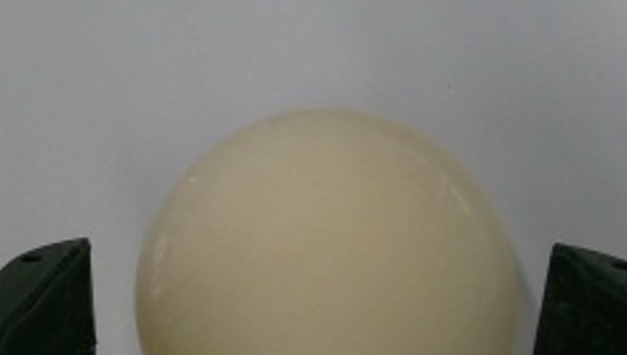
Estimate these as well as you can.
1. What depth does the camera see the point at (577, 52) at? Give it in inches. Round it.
6
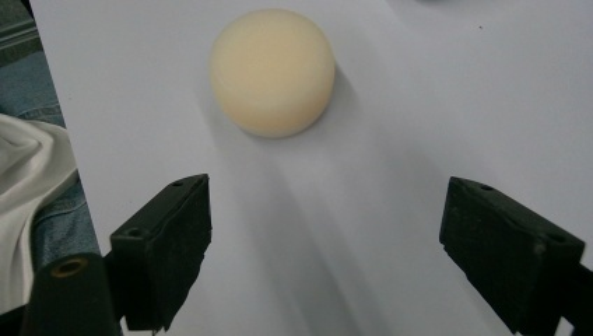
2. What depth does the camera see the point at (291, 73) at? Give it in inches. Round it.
6
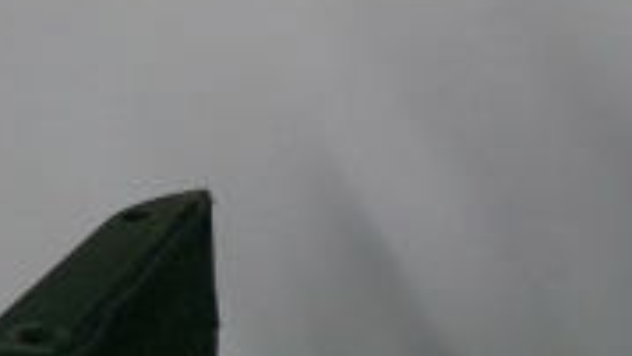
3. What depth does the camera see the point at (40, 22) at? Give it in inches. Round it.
7
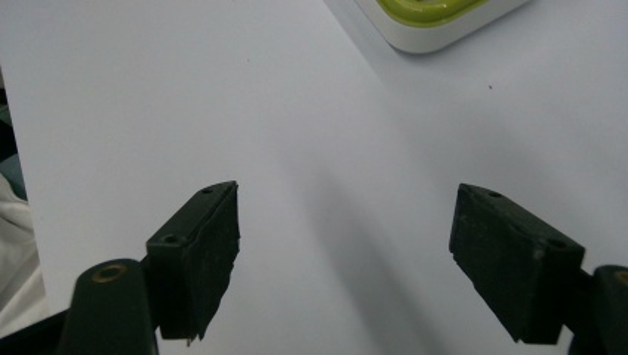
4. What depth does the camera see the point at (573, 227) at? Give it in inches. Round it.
5
